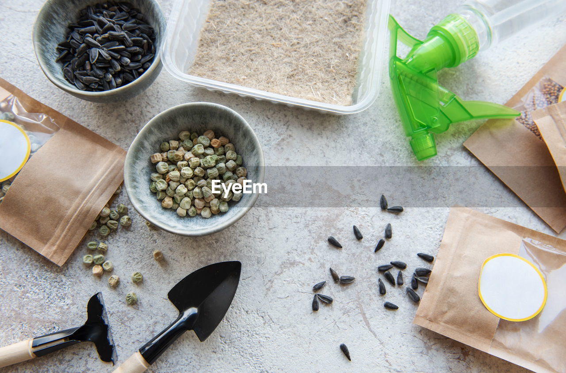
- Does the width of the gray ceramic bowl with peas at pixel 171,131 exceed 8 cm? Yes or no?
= yes
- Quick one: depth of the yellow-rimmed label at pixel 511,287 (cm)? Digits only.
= 30.1
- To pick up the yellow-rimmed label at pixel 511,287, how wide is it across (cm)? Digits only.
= 4.6
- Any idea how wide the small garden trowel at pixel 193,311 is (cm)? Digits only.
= 4.3
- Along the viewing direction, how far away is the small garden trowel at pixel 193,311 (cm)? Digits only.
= 29.9
